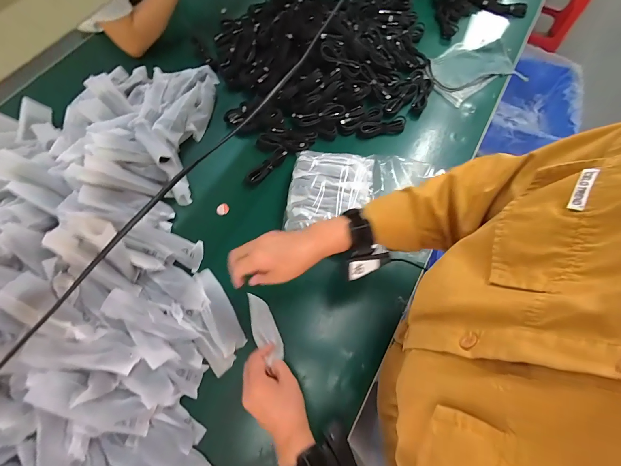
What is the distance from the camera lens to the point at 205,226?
0.604 m

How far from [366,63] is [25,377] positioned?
34.33 inches

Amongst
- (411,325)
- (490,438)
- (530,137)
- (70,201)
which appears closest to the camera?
(490,438)

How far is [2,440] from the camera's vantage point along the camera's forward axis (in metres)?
0.369

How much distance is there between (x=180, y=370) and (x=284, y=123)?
1.778 feet

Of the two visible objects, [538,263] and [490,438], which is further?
[538,263]

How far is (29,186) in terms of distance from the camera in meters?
0.510

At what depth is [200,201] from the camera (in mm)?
627

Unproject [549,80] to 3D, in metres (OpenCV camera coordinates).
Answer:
(1.334, -0.850, 1.664)

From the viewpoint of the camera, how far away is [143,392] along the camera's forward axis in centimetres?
43.4

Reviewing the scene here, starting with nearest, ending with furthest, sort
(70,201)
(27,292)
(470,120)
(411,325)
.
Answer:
(411,325) < (27,292) < (70,201) < (470,120)

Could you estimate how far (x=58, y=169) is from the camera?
0.524 metres

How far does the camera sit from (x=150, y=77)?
0.712 m

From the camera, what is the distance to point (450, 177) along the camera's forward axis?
377 mm

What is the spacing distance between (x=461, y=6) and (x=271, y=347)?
3.491 feet

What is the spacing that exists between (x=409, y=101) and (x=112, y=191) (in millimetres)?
682

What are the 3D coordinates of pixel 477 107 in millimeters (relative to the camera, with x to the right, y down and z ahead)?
(423, -319, 757)

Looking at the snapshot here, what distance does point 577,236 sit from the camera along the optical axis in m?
0.203

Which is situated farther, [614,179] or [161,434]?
[161,434]

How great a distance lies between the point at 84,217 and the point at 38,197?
0.125 metres

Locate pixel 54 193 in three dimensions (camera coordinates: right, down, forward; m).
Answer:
(-0.456, -0.070, 0.533)

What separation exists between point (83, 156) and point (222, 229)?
266mm

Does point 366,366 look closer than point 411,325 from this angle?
No
